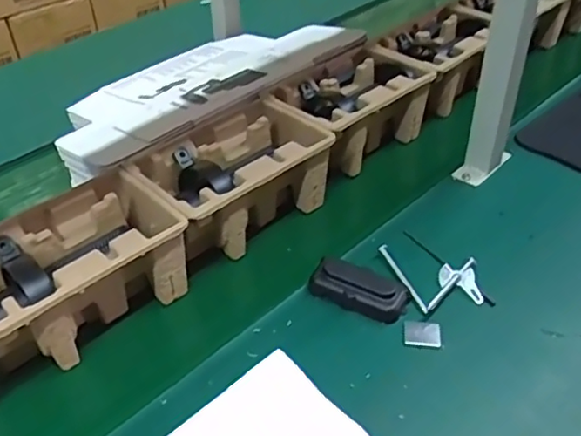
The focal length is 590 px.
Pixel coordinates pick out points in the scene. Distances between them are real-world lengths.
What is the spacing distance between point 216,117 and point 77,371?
366 mm

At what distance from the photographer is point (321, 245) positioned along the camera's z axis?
0.829 metres

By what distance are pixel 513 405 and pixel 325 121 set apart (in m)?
0.411

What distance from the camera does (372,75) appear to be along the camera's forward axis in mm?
918

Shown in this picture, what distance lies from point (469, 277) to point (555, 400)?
0.510 feet

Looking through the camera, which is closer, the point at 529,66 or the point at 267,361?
the point at 267,361

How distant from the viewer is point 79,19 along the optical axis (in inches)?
73.50

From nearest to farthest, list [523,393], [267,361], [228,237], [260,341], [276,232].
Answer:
[267,361]
[523,393]
[260,341]
[228,237]
[276,232]

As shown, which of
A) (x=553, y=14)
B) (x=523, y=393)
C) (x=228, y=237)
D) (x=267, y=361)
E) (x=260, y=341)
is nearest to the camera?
(x=267, y=361)

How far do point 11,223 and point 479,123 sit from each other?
0.614 metres

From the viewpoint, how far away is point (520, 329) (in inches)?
25.04

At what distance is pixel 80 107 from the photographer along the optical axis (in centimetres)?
91.2

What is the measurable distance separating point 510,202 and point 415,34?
1.179 feet

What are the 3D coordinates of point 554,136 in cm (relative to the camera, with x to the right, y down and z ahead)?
(53.4, -16.5, 120.6)

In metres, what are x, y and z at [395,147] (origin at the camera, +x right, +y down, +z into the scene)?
(0.167, -0.111, 0.943)

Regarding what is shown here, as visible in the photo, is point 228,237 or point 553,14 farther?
point 553,14

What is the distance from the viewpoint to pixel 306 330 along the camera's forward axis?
633 millimetres

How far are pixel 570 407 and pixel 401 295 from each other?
0.628 feet

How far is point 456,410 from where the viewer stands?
54.9cm

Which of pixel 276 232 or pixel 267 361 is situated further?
pixel 276 232

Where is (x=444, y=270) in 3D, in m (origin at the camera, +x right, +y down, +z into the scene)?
(0.176, 0.060, 0.679)

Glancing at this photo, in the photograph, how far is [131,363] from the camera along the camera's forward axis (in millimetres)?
671

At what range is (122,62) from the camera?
116.3 cm
